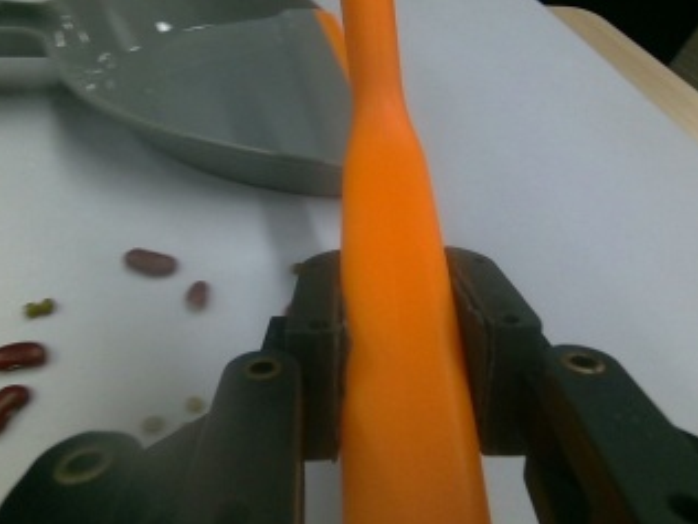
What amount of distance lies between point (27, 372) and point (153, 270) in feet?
0.157

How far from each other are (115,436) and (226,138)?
0.180 m

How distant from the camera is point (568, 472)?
0.061 metres

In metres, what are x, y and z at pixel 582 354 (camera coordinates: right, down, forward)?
(0.035, 0.014, 0.071)

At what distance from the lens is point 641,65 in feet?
1.258

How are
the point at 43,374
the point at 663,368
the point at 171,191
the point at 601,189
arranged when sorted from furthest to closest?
1. the point at 601,189
2. the point at 171,191
3. the point at 663,368
4. the point at 43,374

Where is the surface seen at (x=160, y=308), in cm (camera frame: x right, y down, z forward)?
(-6.3, 1.5, 15.9)

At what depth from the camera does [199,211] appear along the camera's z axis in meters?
0.190

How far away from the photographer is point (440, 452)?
70mm

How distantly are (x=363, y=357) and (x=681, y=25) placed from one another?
1248mm

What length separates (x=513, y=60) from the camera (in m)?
0.318

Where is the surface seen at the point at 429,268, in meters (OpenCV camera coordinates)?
(0.015, 0.001, 0.087)

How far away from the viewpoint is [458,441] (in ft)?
0.234

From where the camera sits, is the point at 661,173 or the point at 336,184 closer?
the point at 336,184

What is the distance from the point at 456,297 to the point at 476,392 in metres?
0.018

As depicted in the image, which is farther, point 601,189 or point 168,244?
point 601,189

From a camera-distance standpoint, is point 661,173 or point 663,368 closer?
point 663,368

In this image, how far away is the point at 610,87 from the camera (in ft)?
1.019

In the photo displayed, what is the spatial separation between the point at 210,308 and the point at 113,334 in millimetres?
31

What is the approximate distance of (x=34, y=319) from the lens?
0.493 ft

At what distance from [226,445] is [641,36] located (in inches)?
49.16

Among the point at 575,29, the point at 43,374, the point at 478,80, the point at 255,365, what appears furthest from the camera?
the point at 575,29

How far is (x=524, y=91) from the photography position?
0.291 metres
